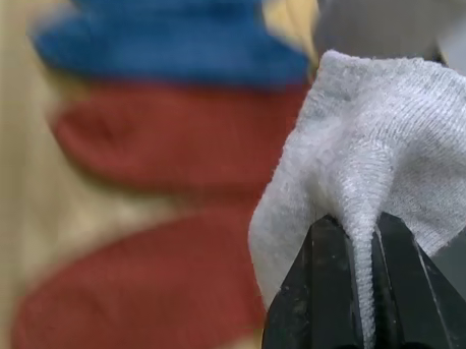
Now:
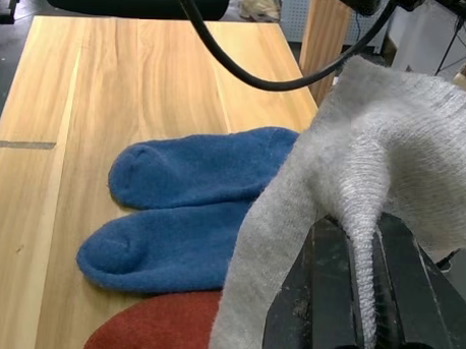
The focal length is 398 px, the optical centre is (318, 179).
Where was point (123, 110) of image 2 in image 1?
out of view
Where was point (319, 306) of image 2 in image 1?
on the gripper
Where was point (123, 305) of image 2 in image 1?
[86, 98]
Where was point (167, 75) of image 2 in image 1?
out of view
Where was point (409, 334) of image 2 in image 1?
on the gripper
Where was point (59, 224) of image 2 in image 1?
[6, 14]
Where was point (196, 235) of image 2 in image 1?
[161, 37]
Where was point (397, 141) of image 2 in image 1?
moved
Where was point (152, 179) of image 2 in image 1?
out of view
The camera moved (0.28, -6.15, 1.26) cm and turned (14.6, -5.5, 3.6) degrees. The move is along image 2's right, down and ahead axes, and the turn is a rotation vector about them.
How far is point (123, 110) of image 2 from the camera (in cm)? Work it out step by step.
Same point in image 1: out of view, so can't triangulate
Depth by eye: about 39.3 cm
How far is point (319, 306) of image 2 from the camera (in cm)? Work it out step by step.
Same point in image 1: it moves with the camera, so can't triangulate
Depth by eye: about 6.4 cm
